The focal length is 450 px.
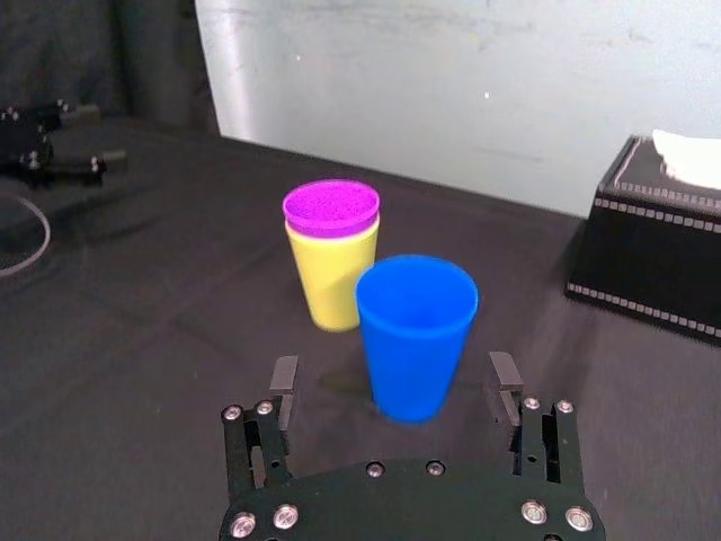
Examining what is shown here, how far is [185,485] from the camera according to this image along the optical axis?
234mm

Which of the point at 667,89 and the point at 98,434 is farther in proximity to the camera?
the point at 667,89

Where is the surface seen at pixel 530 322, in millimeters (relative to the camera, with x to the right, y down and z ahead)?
(123, 34, 331)

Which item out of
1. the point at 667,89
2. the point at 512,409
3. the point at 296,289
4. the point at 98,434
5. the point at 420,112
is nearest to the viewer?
the point at 512,409

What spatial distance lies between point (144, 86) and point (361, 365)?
32.39 inches

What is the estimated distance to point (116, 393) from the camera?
28.5 centimetres

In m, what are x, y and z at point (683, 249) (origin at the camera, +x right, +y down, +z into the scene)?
(0.206, -0.018, 0.284)

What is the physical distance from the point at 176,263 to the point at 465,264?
26.5 cm

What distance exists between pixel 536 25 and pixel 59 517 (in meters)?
0.734

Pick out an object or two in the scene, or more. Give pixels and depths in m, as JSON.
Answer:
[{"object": "purple cup", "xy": [330, 207], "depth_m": 0.316}, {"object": "blue cup", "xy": [417, 335], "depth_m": 0.205}]

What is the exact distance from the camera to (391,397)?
9.73 inches

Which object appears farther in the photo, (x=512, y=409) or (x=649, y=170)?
(x=649, y=170)

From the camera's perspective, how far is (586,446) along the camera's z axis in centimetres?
24.5

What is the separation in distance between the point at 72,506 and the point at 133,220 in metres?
0.328

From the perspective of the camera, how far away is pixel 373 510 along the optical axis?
0.111 meters

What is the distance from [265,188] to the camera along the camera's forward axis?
1.768ft

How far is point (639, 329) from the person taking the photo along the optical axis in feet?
1.050

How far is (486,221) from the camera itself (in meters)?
0.456
